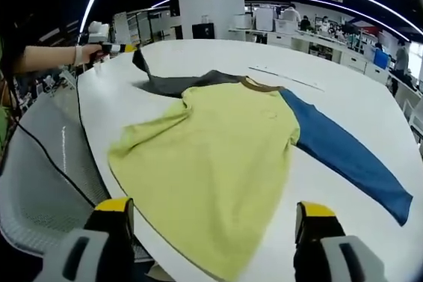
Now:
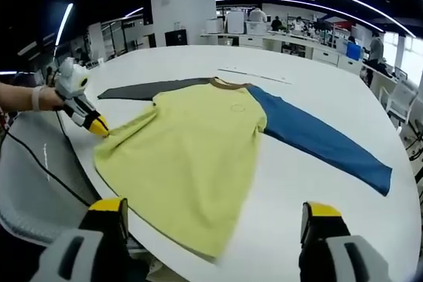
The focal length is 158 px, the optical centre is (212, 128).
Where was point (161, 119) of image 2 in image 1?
[187, 118]
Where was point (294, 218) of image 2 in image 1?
hidden
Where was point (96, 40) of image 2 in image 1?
[121, 29]
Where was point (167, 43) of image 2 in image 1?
[194, 36]
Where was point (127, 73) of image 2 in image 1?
[152, 64]
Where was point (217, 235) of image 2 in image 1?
[234, 257]
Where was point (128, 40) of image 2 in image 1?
[155, 31]
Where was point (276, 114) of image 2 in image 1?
[309, 124]
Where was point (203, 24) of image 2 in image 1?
[231, 19]
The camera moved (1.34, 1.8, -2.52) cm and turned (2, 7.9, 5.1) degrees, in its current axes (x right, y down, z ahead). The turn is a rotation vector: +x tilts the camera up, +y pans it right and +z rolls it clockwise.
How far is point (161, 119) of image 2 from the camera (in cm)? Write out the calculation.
In image 1: (187, 118)
Lens distortion: small
With the camera's turn undone = (187, 118) rotated by (-2, -7.9, -5.1) degrees = (164, 127)
Disparity in y = 127 - 119 = 8 px, too small to triangulate
Estimated depth ≈ 33.4 cm
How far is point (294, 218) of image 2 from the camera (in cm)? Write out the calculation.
In image 1: hidden, so can't triangulate
Estimated depth ≈ 15.2 cm
